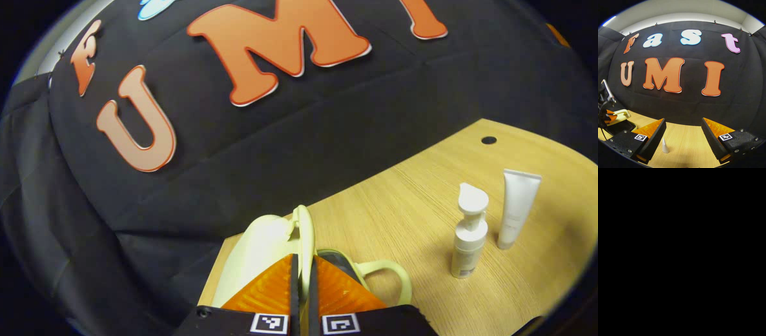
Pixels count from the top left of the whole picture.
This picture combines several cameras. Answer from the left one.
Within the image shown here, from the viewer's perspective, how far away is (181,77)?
0.225m

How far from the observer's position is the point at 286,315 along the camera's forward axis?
6.7 centimetres

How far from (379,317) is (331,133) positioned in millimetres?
276

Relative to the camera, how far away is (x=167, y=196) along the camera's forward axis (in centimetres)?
33.3

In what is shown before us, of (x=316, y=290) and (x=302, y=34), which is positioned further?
(x=302, y=34)

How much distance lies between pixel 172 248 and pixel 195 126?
0.340m

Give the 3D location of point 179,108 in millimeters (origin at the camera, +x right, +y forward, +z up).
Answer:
(-172, 250, 98)

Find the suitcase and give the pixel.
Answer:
(261, 253)

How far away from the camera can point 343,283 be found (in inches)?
3.94

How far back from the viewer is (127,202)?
0.327m

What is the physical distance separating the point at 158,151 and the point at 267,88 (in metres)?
0.209

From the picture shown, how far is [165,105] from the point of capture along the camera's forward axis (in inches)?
9.63

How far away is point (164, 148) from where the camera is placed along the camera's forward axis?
0.281m

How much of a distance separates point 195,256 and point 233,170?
28.9 cm

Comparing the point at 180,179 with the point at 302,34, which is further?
the point at 180,179

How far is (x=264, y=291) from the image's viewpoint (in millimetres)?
92

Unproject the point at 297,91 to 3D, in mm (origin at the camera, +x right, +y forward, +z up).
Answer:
(-2, 260, 117)

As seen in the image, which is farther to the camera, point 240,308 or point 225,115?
point 225,115
